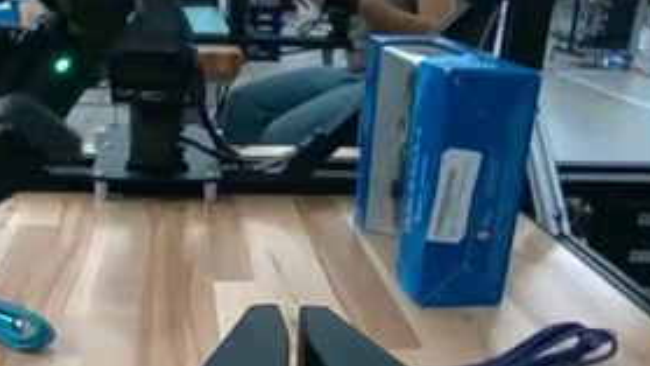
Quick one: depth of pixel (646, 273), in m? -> 0.852 m
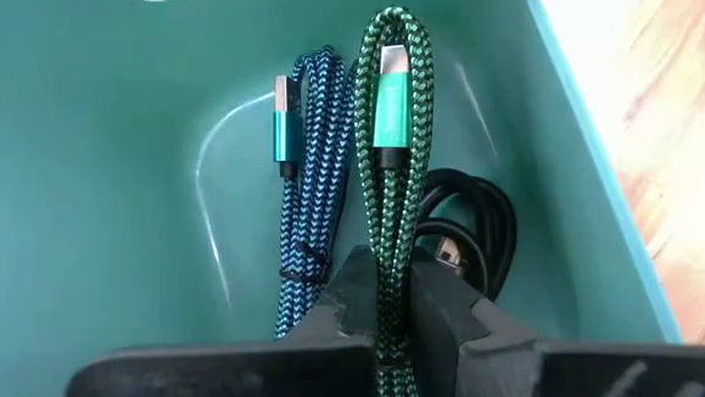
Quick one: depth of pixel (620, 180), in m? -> 0.121 m
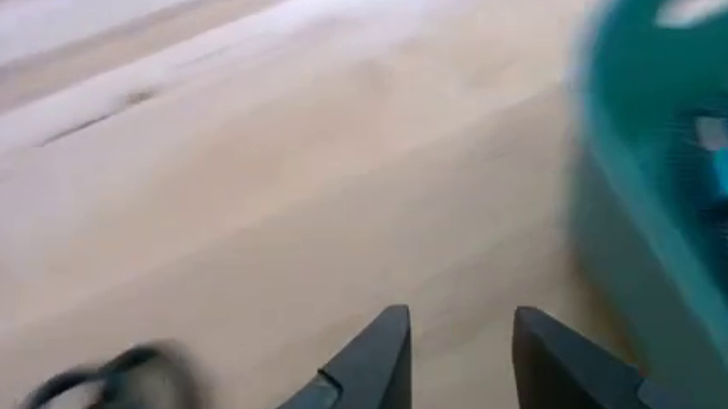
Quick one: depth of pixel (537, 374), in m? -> 0.083 m
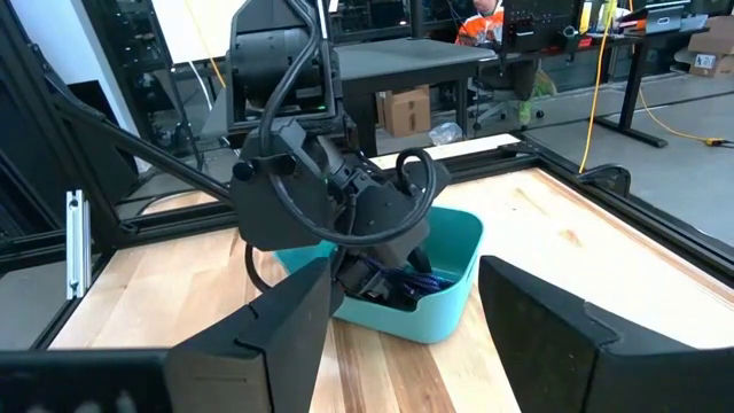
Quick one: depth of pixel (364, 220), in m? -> 0.244 m
